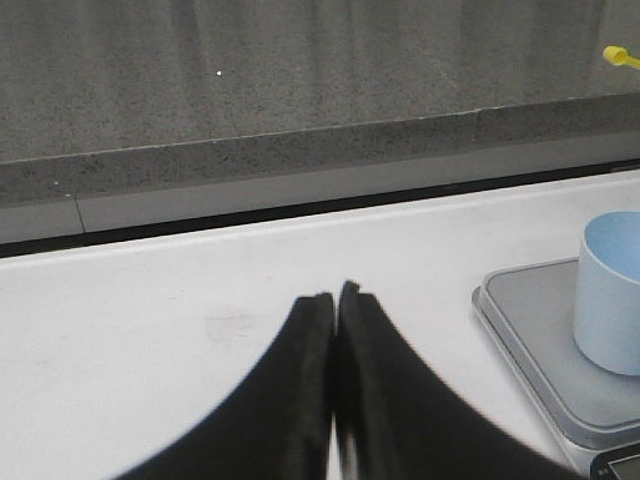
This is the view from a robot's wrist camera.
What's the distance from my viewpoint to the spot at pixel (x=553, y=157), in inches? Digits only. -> 25
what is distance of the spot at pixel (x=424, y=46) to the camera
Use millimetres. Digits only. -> 706
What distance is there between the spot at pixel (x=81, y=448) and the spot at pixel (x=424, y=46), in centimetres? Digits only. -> 54
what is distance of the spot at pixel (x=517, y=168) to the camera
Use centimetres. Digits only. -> 63
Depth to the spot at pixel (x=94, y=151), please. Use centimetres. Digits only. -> 52
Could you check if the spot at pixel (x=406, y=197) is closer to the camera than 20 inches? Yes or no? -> no
